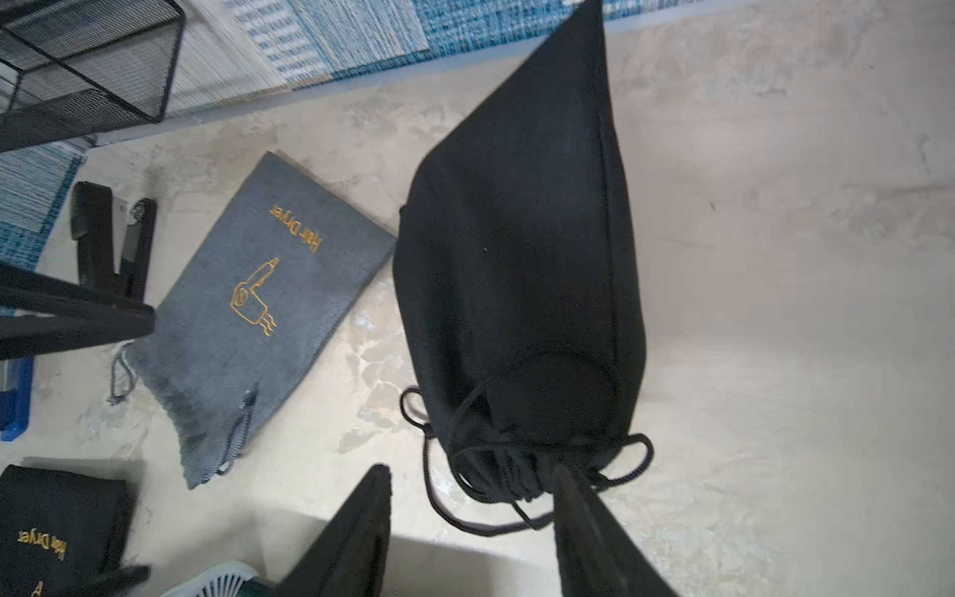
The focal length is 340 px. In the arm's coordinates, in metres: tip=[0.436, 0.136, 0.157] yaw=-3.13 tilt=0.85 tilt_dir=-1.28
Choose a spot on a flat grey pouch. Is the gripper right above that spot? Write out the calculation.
Flat grey pouch: at (258, 310)
Going straight down, the gripper lands at: (529, 456)
Error right in the picture ≈ -0.266 m
Error up in the picture ≈ 0.111 m
Picture right, in the arm's axes = (cos(yaw), sin(yaw)) = (cos(-3.13), sin(-3.13)) = (-1.000, -0.012)
Picture up, in the arm's axes = (-sin(yaw), cos(yaw)) = (0.012, -1.000)
Move = error right · picture right + error up · picture up = -0.266 · (-1.000, -0.012) + 0.111 · (0.012, -1.000) = (0.267, -0.108) m
Goal = tip + move = (0.436, 0.136) + (0.267, -0.108) = (0.703, 0.028) m
Distance to move = √(0.267² + (-0.108)²) = 0.288 m
Lined up (within 0.02 m)? 0.288 ≥ 0.02, so no
